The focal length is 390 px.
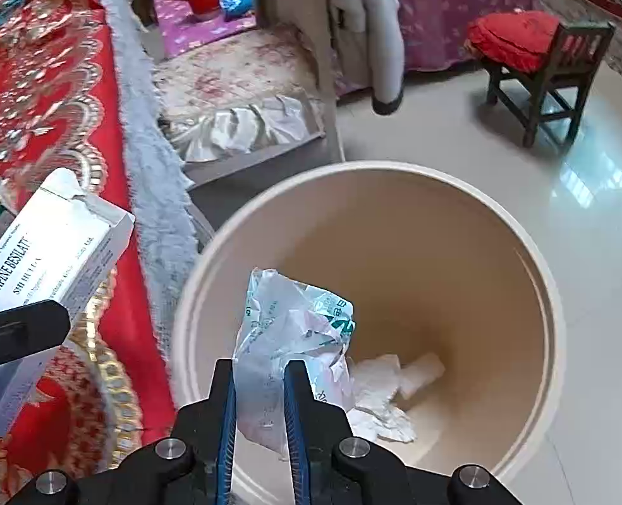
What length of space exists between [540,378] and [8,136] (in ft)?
2.003

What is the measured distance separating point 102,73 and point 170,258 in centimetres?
27.9

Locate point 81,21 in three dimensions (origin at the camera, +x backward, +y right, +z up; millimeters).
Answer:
(-544, -407, 447)

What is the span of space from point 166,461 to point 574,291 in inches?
45.69

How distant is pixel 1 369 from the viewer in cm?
11.0

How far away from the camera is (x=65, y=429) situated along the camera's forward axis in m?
0.177

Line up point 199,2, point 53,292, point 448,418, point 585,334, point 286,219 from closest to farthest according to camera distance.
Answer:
point 53,292
point 286,219
point 448,418
point 585,334
point 199,2

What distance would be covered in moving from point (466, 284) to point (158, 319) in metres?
0.263

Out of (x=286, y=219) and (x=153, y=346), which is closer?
(x=153, y=346)

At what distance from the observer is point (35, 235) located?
143 millimetres

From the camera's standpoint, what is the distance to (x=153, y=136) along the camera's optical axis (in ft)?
1.621

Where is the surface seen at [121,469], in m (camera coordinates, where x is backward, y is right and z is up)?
(-0.064, -0.038, -0.045)

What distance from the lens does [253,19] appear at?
104.8 cm

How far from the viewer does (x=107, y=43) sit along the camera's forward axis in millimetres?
473

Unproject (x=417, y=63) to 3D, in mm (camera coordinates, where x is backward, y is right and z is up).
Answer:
(-1357, 435, 731)

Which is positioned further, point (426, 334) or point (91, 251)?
point (426, 334)

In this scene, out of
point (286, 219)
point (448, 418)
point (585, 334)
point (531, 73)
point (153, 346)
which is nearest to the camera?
point (153, 346)

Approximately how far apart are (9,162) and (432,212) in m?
0.449

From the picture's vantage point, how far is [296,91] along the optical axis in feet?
2.519

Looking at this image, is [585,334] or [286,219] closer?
[286,219]

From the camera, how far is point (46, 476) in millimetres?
56

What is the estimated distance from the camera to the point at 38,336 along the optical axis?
118 mm

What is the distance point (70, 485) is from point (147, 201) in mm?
332
